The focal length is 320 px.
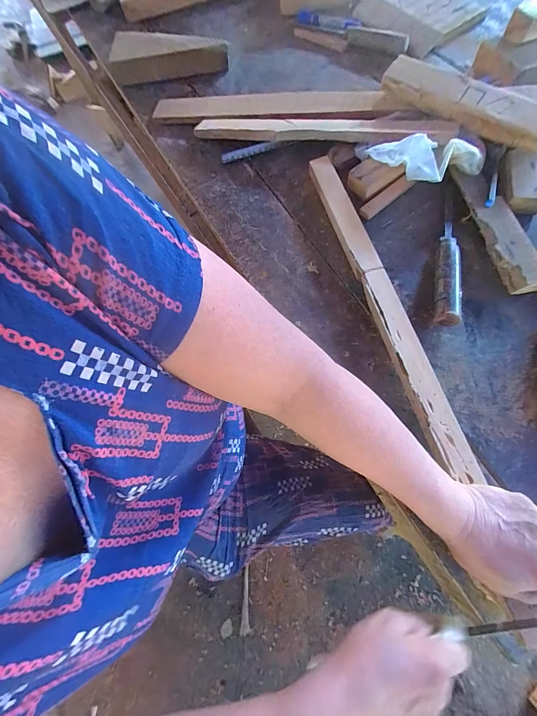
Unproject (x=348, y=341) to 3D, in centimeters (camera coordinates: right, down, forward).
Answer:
(10.7, -2.2, 42.9)

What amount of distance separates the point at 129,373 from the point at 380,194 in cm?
48.7

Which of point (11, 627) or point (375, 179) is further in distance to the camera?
point (375, 179)

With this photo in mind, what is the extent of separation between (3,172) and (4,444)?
0.108m

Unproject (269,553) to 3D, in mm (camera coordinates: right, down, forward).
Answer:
(4, 590, 969)

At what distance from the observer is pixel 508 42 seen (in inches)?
21.73

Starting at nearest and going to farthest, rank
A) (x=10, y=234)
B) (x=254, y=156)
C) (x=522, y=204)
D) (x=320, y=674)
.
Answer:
1. (x=10, y=234)
2. (x=320, y=674)
3. (x=522, y=204)
4. (x=254, y=156)

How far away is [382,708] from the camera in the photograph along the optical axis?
23.7 centimetres

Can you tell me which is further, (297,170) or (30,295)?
(297,170)

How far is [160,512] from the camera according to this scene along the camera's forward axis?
0.789 ft

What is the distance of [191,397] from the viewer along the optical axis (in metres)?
0.215

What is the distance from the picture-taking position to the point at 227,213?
539 millimetres

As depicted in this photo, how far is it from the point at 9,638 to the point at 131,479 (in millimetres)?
84

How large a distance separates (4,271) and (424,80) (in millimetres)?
635

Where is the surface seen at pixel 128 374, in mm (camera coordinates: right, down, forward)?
(-73, 9, 169)

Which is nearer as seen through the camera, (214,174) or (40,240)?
(40,240)

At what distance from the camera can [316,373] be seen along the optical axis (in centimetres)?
23.2

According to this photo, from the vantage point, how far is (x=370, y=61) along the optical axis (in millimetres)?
649

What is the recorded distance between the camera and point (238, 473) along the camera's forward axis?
40.9cm

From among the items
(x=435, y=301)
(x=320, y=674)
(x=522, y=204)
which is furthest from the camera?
(x=522, y=204)

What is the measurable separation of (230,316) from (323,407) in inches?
3.99

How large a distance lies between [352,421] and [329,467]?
27.1 centimetres

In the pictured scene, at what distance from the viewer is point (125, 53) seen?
2.245ft
